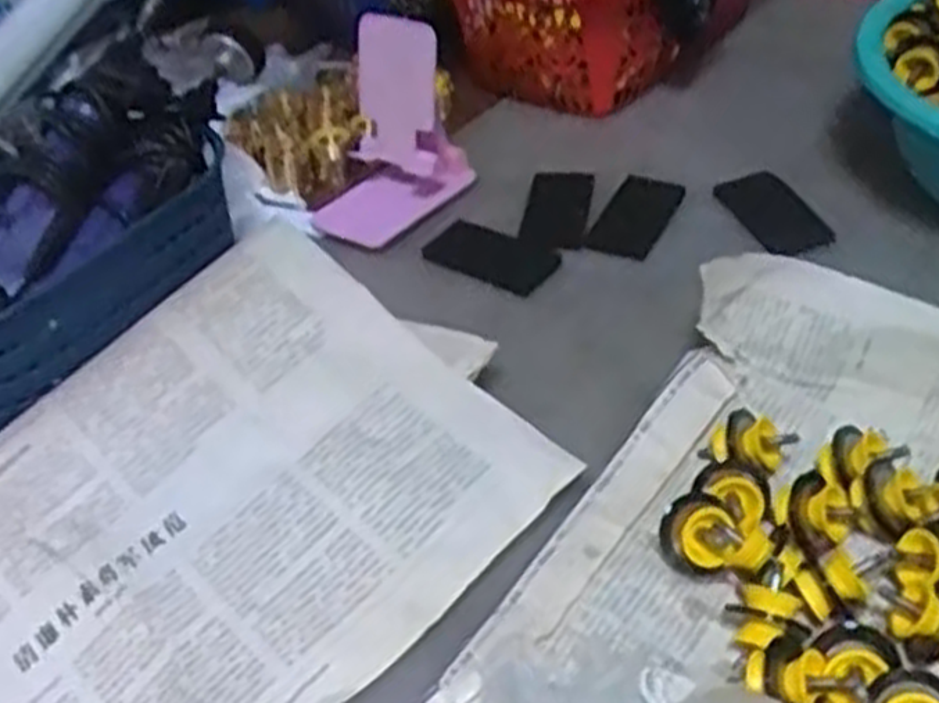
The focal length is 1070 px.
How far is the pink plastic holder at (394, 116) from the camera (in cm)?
69.4
